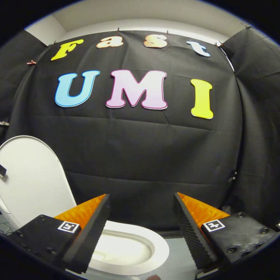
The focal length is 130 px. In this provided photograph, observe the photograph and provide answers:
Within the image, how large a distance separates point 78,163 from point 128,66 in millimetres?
795

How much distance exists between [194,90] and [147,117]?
0.387m

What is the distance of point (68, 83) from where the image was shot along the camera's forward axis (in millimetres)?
717

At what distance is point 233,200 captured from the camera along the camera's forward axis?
61.5 centimetres

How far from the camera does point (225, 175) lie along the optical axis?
0.689 m

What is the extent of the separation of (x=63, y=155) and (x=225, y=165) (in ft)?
3.420

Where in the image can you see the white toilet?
(128,249)

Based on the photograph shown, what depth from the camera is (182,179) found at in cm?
69.4

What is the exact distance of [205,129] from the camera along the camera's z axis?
2.318 ft

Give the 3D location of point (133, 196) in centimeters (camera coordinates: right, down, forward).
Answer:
(-4.0, 38.4, 68.7)

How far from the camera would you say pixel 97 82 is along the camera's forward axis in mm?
723

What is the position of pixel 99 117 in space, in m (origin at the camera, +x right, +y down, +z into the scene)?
(-0.238, -0.154, 0.712)

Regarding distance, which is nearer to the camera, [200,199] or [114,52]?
[200,199]

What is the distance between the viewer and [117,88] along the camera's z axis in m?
0.721

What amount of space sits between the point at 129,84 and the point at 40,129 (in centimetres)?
69.7

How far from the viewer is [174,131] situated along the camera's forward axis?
70.8 centimetres
